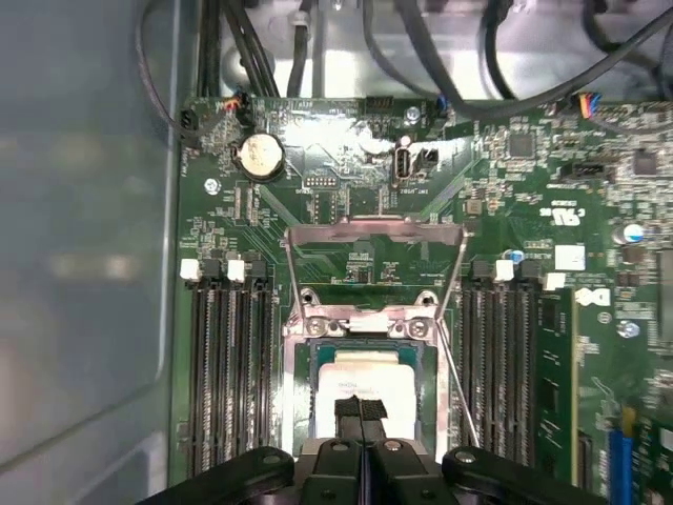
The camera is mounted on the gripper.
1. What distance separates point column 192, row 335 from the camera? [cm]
19.3 centimeters.
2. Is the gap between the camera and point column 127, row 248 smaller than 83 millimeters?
No.
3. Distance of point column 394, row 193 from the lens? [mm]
198 millimeters.
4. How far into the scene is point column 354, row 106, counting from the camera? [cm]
20.1 centimeters.
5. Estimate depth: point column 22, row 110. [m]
0.105 meters.
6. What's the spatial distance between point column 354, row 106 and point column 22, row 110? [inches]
5.3 inches.
